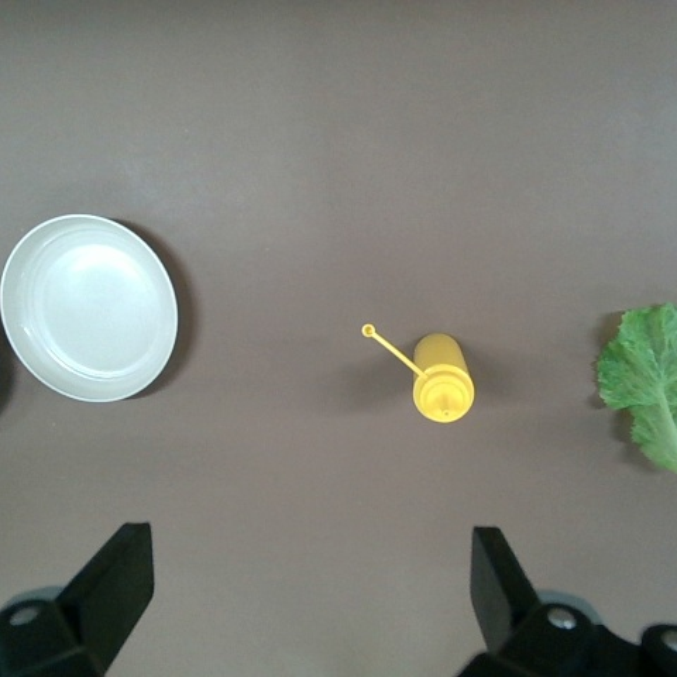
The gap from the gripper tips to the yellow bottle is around 26.6 cm.
